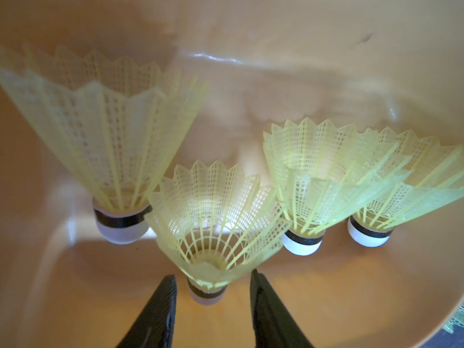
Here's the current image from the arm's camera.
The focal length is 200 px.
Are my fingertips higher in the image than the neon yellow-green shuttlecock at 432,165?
No.
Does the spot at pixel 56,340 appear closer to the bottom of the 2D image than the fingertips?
Yes.
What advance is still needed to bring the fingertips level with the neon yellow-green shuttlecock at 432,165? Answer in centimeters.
Still 4.9 centimeters.
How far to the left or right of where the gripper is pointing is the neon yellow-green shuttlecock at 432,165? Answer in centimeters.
Just about 13.6 centimeters right.
